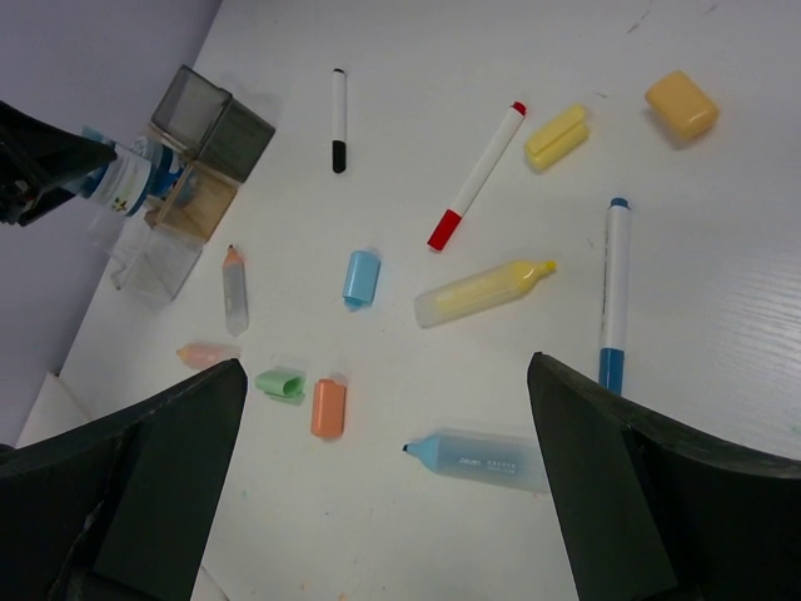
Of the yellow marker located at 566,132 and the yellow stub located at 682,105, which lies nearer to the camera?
the yellow stub
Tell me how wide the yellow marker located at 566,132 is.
about 22 millimeters
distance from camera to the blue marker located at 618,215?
about 293 millimeters
